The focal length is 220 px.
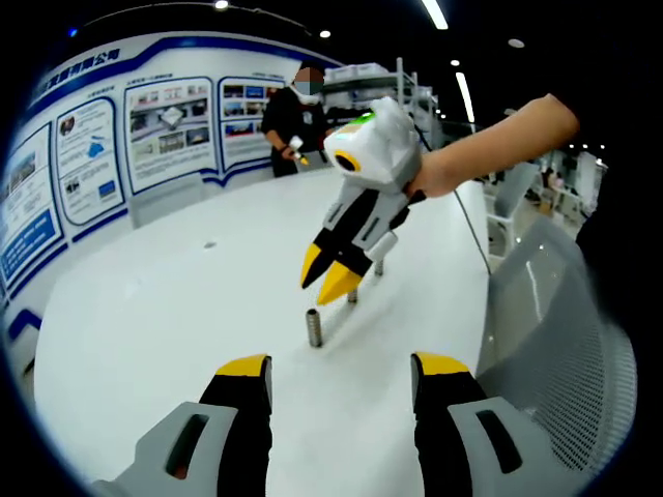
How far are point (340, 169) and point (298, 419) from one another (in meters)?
0.254

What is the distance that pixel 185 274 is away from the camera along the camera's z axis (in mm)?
383

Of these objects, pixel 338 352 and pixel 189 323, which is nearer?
pixel 338 352

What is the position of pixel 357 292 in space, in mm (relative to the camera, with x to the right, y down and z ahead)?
(33, 61, 343)

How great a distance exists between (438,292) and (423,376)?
0.285 meters

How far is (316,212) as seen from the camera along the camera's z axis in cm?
67.6

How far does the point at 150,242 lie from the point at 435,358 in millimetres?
811

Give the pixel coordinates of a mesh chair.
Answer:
(560,330)

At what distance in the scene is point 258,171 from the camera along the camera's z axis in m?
2.383

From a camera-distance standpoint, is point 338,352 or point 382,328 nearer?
point 338,352

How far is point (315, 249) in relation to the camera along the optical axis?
0.233 m

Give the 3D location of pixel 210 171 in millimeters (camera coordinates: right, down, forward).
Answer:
(-1310, -856, 1893)

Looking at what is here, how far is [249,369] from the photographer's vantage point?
82 mm

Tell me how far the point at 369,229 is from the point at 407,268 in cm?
22.5

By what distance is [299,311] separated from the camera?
308 millimetres

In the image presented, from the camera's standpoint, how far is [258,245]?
1.597 ft

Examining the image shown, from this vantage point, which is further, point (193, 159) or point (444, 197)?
point (193, 159)

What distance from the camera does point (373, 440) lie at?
0.487 feet
